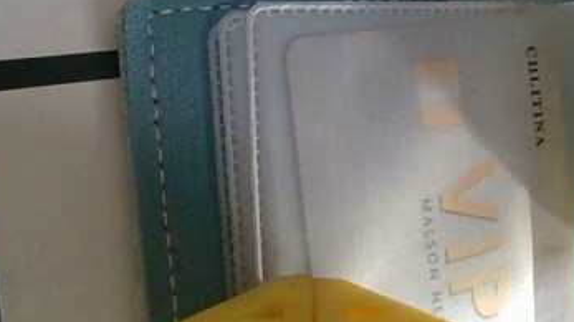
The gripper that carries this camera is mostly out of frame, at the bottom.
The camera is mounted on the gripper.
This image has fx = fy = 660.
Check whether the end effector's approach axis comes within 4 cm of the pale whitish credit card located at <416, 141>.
Yes.

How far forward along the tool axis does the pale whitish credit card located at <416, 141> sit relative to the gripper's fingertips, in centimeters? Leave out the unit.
2.1

